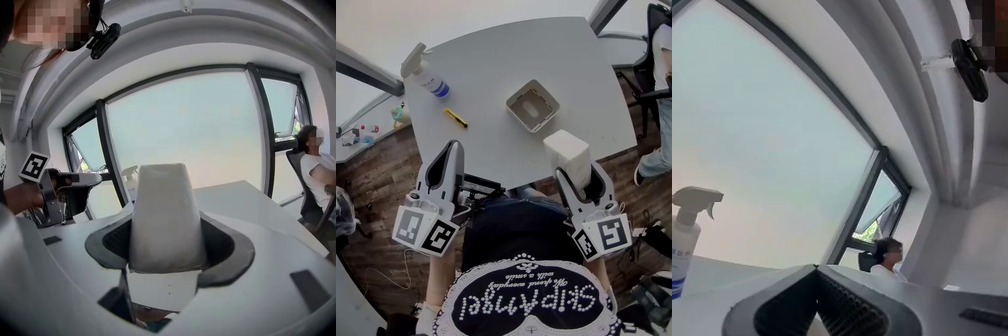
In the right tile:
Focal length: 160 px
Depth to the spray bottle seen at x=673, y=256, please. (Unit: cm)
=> 14.8cm
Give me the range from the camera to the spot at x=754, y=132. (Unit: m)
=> 0.727m
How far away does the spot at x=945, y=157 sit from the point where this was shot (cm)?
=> 149.8cm
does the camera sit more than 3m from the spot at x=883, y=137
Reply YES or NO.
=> NO
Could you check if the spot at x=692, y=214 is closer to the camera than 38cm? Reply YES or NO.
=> YES
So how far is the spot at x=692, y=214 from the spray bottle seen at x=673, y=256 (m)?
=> 0.076m
